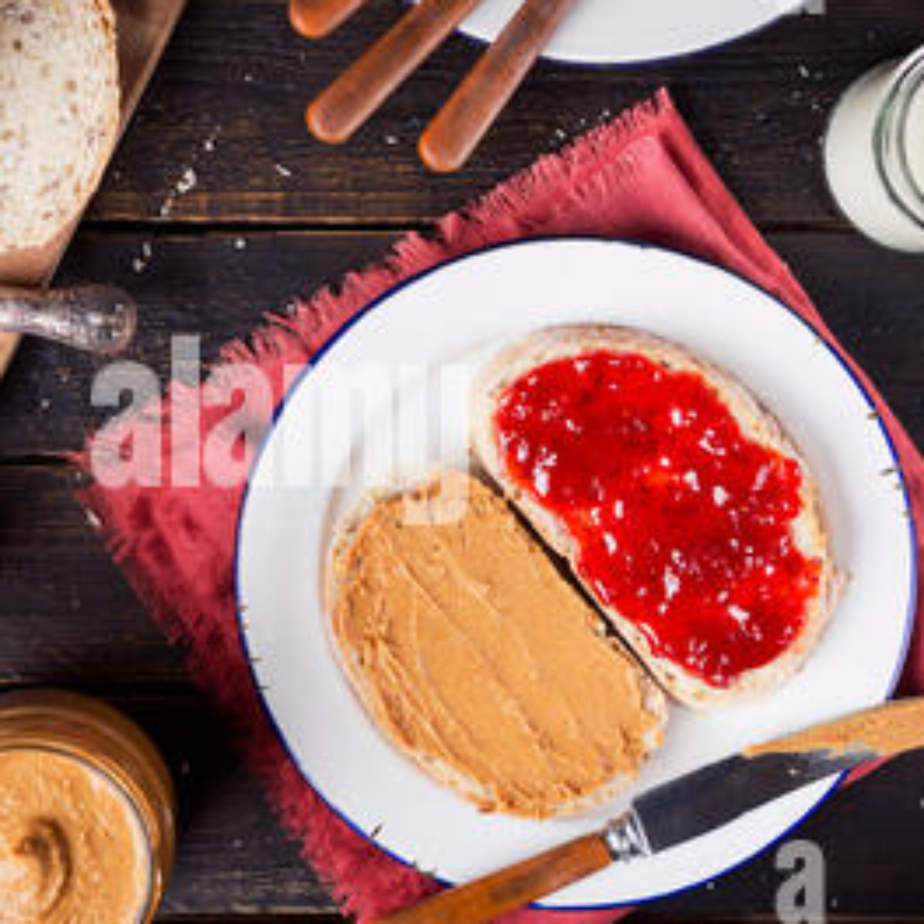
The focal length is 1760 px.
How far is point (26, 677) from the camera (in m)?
0.601
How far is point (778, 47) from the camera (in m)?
0.592
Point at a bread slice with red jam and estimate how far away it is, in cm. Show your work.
Pixel: (663, 502)
Endpoints: (523, 341), (803, 663)
Size in the image = sqrt((803 - 523)**2 + (663 - 341)**2) = 427 px
Physical size ~ 13.6 cm
Distance = focal length * physical size / size in the image = 1760 * 13.6 / 427 = 56.1 cm
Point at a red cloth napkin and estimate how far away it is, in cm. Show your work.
Pixel: (537, 201)
Endpoints: (131, 579), (873, 390)
Size in the image = sqrt((873 - 131)**2 + (579 - 390)**2) = 766 px
Physical size ~ 25.8 cm
Distance = focal length * physical size / size in the image = 1760 * 25.8 / 766 = 59.3 cm
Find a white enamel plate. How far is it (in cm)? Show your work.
Pixel: (425, 428)
Endpoints: (243, 596), (901, 477)
Size in the image = sqrt((901 - 243)**2 + (596 - 477)**2) = 669 px
Physical size ~ 21.9 cm
Distance = focal length * physical size / size in the image = 1760 * 21.9 / 669 = 57.6 cm
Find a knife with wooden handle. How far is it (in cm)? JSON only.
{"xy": [684, 813], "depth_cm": 56.5}
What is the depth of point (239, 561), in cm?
57.2
